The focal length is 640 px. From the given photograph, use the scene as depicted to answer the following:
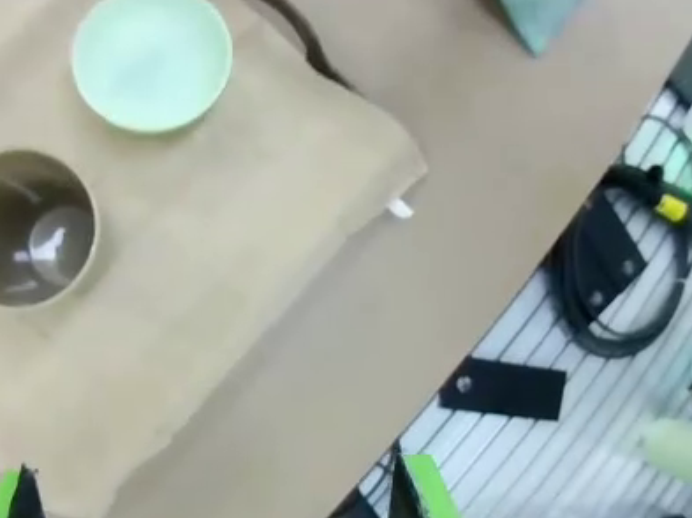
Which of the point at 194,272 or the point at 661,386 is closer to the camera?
the point at 194,272

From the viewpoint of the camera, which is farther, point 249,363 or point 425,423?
point 425,423

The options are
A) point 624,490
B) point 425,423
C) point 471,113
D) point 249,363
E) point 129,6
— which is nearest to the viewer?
point 129,6

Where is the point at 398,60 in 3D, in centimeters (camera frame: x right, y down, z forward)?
(4.8, -16.9, 52.9)

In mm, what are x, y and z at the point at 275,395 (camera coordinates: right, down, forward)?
(-54, 106, 487)

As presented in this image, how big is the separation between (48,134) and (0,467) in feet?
0.84

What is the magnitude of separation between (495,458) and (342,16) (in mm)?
490

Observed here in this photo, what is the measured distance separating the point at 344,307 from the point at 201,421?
0.14m

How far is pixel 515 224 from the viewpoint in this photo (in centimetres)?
54.8

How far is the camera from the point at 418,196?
526 millimetres

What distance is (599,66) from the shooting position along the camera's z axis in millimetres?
585

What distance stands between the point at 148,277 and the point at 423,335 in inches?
8.85

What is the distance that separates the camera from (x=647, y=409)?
74.5 cm

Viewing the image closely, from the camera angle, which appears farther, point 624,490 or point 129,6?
point 624,490

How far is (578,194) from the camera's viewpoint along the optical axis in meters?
0.57

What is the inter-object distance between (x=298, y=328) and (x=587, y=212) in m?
0.41

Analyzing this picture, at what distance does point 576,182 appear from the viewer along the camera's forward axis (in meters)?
0.57

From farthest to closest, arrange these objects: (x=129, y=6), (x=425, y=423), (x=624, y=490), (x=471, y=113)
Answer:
(x=624, y=490)
(x=425, y=423)
(x=471, y=113)
(x=129, y=6)

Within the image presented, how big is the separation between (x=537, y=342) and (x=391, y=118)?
0.35 metres

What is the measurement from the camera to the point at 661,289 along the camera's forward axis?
75.8cm

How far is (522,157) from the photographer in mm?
554

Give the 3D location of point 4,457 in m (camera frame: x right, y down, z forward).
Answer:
(-0.254, 0.148, 0.414)

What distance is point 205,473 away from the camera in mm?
470
